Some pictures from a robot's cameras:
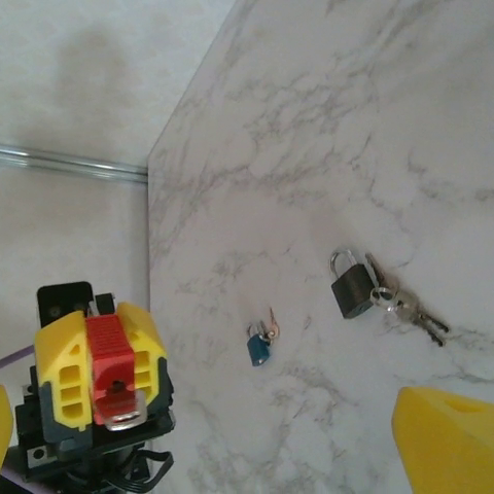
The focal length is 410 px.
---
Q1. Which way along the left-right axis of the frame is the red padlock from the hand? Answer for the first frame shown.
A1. left

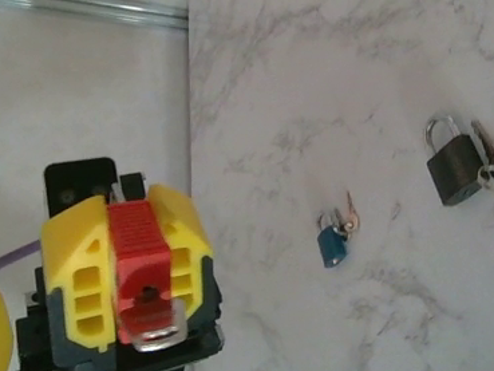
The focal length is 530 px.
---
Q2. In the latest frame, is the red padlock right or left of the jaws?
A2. left

